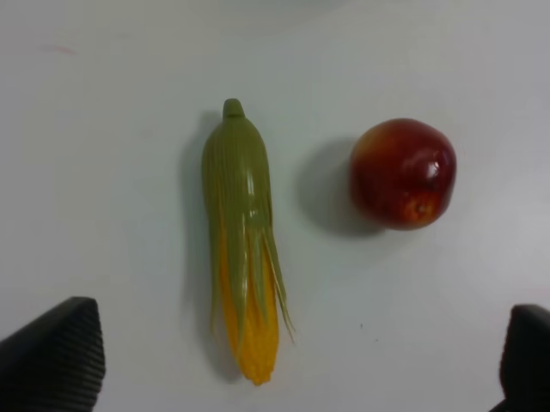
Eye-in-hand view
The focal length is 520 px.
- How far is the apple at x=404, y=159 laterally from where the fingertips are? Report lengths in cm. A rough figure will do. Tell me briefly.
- For the apple at x=404, y=159: 8 centimetres to the right.
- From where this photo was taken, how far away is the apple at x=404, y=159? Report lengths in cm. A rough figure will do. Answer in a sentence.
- It's about 33 centimetres away.
